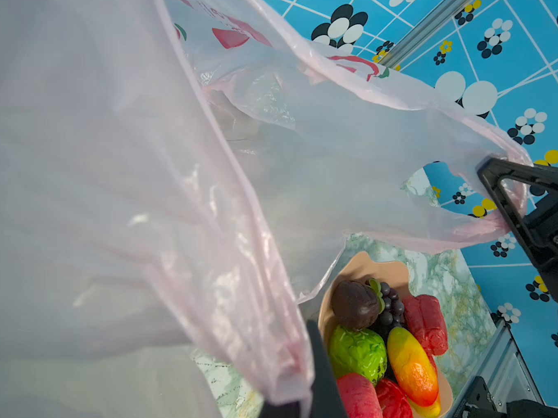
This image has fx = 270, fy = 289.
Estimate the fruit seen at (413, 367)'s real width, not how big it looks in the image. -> My estimate is 4.5 centimetres.
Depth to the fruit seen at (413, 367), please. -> I'd estimate 32.9 centimetres.
